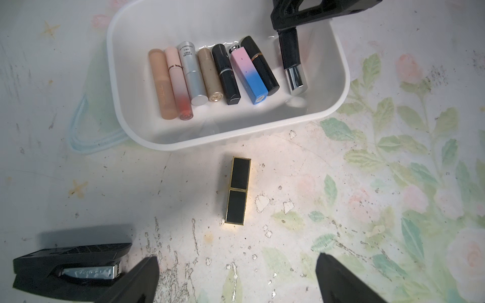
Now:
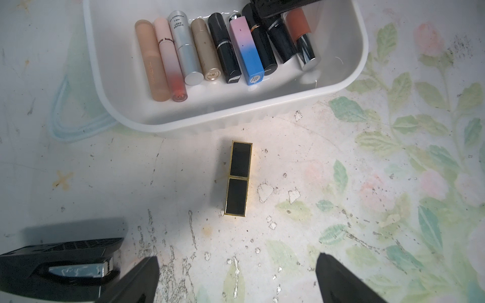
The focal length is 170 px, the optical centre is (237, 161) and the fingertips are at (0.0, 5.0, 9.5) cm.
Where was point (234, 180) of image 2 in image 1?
[234, 192]
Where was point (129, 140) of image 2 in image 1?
[140, 154]
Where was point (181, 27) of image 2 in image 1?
[190, 56]
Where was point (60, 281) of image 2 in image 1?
[74, 282]
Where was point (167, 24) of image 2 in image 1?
[177, 52]
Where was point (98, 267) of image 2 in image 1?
[108, 269]
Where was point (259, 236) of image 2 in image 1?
[256, 243]
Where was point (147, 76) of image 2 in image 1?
[158, 97]
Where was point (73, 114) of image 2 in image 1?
[89, 129]
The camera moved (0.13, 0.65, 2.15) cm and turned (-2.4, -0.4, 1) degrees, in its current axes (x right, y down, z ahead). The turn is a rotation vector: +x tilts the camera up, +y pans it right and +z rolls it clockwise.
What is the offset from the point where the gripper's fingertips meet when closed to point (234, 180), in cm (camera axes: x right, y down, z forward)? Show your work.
In image 1: (234, 192)
Lens distortion: small
With the camera's turn undone = (234, 192) rotated by (2.4, 0.4, -1) degrees = (236, 185)
Shift in y = 185 - 180 = 5 px, too small to triangulate
Estimated depth ~ 18.3 cm
Right of the camera ~ -0.2 cm
Down from the camera ~ 1.9 cm
Offset = (right, down, depth) - fingertips = (-0.2, 1.9, 18.3) - (0.0, 5.0, 9.5) = (-0.2, -3.1, 8.8) cm
Would closing now pinch that exact spot? no
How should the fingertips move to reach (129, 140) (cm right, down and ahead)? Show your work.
In image 1: (140, 154)
Lens distortion: small
With the camera's turn undone = (140, 154) rotated by (2.4, 0.4, -1) degrees = (141, 149)
Shift in x = 141 - 129 = 12 px
Pixels from centre = 141 - 237 = -96 px
Depth = (focal length * move right - pixels from centre * move ahead) / shift = (170 * 0.13 - (-96) * 2.15) / 12 = (22.1 - (-206.4)) / 12 = 228.5 / 12 = 19.0 cm
Right of the camera ~ -12.0 cm
Down from the camera ~ -2.2 cm
Offset = (right, down, depth) - fingertips = (-12.0, -2.2, 19.0) - (0.0, 5.0, 9.5) = (-12.0, -7.2, 9.5) cm
Would closing now pinch that exact spot? no
